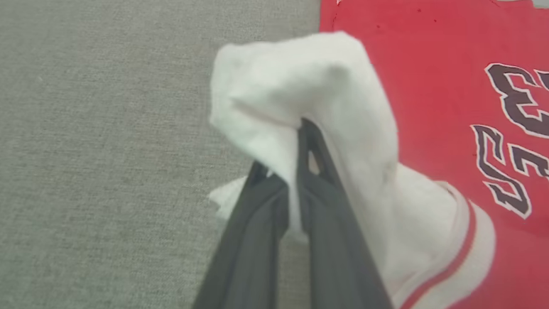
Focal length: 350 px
For this image, determine the depth of the point at (116,52). In millimeters, please. Answer: Roughly 262 mm
Can you tell me which is farther away, the point at (261,28) or the point at (424,165)? Answer: The point at (261,28)
closer one? the point at (523,249) / the point at (356,28) Answer: The point at (523,249)
